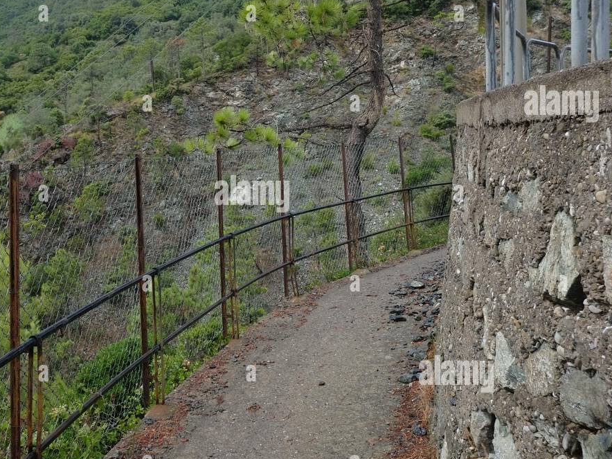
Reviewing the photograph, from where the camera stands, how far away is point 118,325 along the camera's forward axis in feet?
21.5

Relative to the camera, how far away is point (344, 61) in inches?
1044

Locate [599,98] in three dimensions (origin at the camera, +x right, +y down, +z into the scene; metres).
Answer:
(0.88, -0.39, 1.98)

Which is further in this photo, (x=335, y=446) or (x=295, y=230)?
(x=295, y=230)

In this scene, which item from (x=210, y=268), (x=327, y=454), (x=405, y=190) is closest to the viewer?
(x=327, y=454)

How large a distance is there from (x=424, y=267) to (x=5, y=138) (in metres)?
21.4

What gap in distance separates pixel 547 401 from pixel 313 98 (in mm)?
22915

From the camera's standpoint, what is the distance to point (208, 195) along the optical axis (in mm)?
9786

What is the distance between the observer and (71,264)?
5.44m

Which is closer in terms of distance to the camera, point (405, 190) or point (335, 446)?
point (335, 446)

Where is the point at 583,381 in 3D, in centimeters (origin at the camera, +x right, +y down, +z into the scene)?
(84, 46, 201)

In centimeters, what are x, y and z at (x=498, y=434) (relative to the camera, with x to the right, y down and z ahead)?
(82, 88, 281)

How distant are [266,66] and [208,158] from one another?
50.7ft

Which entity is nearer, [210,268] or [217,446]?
[217,446]

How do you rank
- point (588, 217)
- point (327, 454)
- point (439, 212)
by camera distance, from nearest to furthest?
point (588, 217) → point (327, 454) → point (439, 212)

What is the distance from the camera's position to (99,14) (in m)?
44.2

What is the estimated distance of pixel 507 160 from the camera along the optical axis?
300cm

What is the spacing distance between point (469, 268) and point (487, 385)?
0.94m

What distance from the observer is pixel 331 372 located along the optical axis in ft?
20.2

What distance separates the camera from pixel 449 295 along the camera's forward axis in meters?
4.64

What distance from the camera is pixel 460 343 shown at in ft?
12.7

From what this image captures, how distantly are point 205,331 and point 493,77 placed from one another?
4.53 meters

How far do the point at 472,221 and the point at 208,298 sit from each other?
4.93m
